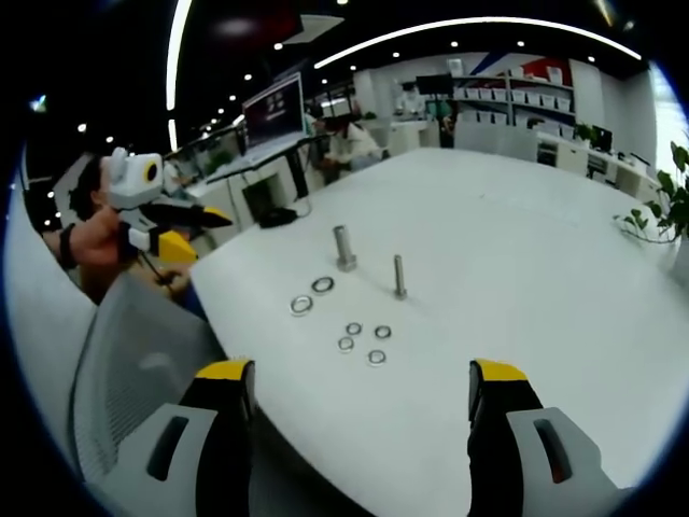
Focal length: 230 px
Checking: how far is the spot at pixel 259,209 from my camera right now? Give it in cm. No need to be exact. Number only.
230

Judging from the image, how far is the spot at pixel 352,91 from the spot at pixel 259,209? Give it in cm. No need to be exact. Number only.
337

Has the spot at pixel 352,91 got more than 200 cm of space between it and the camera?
yep

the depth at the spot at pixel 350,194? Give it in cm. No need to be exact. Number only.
64

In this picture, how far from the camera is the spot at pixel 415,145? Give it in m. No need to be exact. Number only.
3.19

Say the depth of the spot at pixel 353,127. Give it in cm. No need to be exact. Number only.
210

